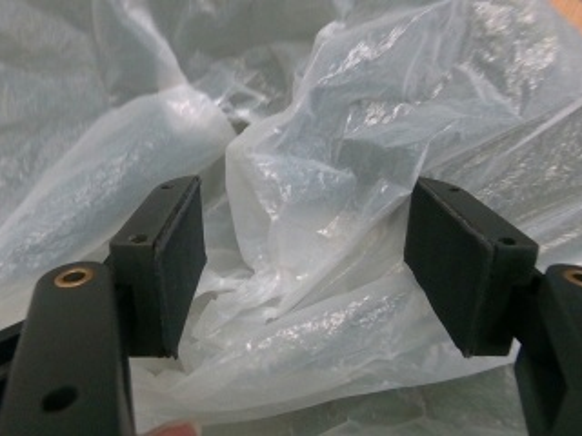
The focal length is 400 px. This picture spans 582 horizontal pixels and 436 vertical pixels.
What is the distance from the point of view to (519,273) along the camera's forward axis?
0.079m

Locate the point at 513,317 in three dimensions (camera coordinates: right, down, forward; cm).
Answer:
(4.6, 2.0, 8.1)

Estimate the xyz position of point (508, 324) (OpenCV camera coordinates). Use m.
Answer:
(0.045, 0.022, 0.082)

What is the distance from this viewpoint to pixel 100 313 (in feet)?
0.209

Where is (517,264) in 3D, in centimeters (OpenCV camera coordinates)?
(4.5, 0.9, 7.8)

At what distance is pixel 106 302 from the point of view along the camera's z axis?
6.6cm

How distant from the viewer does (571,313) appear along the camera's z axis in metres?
0.065

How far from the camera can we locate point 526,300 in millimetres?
78

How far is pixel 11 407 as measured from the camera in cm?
4.8

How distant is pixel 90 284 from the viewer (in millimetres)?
71

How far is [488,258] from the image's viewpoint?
0.259 ft

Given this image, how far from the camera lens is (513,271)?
0.259 feet
